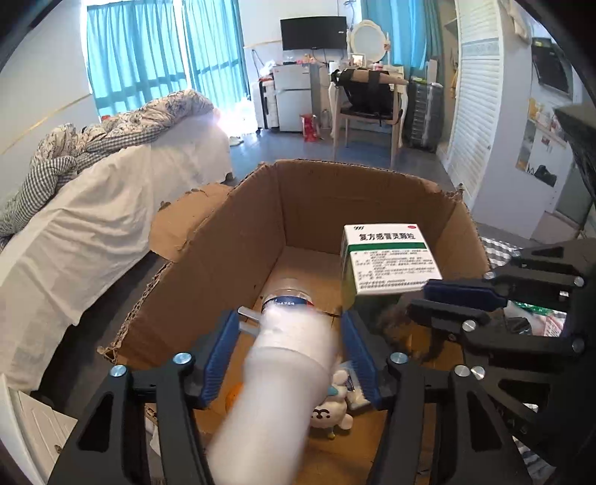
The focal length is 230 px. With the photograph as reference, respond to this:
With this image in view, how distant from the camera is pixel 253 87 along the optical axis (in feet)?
6.59

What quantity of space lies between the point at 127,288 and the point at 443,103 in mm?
2816

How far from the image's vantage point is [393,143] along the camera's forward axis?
133.6 centimetres

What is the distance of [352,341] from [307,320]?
23 millimetres

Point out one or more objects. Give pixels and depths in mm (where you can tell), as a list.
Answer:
- bed [92, 194]
- white plug adapter [282, 372]: 80 mm
- open cardboard box [238, 239]: 239 mm

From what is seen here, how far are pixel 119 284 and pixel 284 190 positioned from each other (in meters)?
1.13

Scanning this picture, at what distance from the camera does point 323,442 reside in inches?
6.66

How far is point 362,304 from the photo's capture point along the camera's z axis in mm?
164

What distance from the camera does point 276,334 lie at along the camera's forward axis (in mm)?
93

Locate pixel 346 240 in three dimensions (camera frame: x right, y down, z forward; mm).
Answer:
(50, -13, 196)

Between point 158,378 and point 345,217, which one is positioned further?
point 345,217

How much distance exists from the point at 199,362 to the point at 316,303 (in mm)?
228

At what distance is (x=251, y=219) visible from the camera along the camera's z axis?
0.26 meters

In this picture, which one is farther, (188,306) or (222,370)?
(188,306)

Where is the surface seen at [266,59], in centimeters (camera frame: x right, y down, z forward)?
(-26.5, -233.8, 199.5)

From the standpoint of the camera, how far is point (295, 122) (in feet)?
7.17

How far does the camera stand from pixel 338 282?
0.31 metres

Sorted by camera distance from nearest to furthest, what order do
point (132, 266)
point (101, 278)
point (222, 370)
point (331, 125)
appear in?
point (222, 370) < point (101, 278) < point (132, 266) < point (331, 125)
